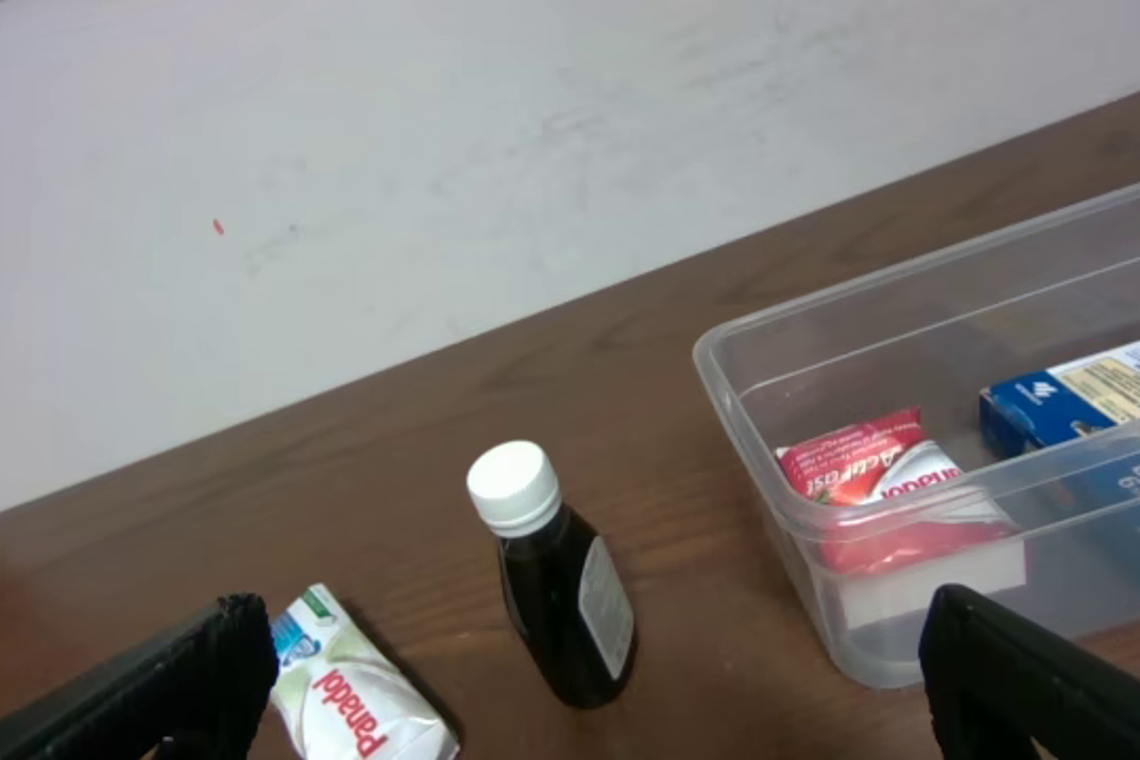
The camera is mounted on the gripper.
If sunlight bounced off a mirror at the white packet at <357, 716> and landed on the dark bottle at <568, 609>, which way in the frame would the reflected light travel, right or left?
right
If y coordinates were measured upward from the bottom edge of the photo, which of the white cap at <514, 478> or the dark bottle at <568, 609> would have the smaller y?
the dark bottle
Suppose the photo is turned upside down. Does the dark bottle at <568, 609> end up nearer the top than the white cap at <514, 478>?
yes
